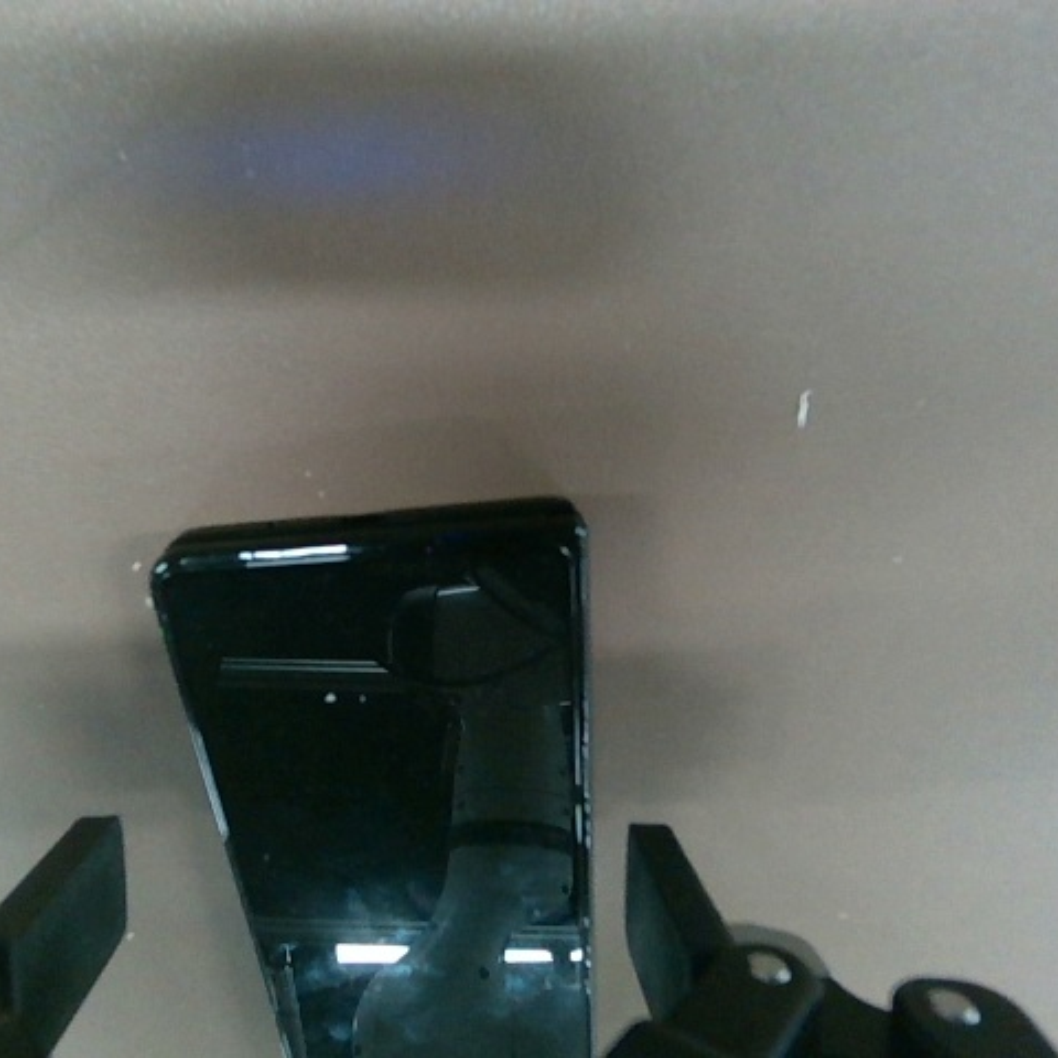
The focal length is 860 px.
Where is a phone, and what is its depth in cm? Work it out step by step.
Pixel: (382, 666)
Edges: (207, 783), (588, 777)
Apparent span = sqrt((588 - 207)**2 + (783 - 777)**2) = 381 px
Physical span ~ 7.0 cm
Depth = focal length * physical span / apparent span = 860 * 7.0 / 381 = 15.8 cm
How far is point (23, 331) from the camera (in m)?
0.126
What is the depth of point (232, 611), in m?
0.140
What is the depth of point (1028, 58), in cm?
11.0
